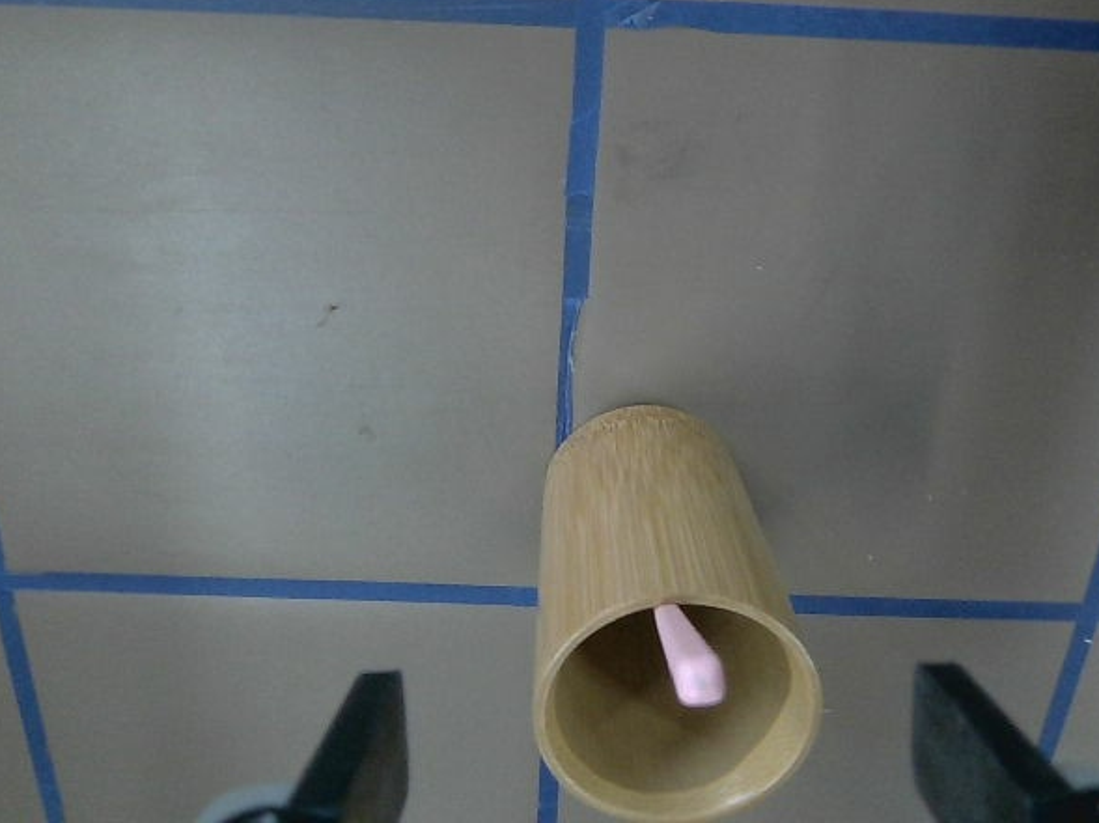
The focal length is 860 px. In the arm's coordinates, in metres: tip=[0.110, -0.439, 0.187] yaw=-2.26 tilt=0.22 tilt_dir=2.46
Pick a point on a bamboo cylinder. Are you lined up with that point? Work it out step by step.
Bamboo cylinder: at (650, 525)
Going straight down, the gripper lands at: (620, 372)
Gap right in the image ≈ 0.007 m
Gap up in the image ≈ -0.021 m
Image right, in the arm's axes = (cos(yaw), sin(yaw)) = (cos(-2.26), sin(-2.26)) = (-0.636, -0.772)
Image up, in the arm's axes = (-sin(yaw), cos(yaw)) = (0.772, -0.636)
Move = gap right × image right + gap up × image up = 0.007 × (-0.636, -0.772) + (-0.021) × (0.772, -0.636) = (-0.021, 0.008) m
Goal = tip + move = (0.110, -0.439) + (-0.021, 0.008) = (0.089, -0.431) m
Length of the move = √((-0.021)² + 0.008²) = 0.022 m
Lined up (within 0.02 m)? 0.022 ≥ 0.02, so no
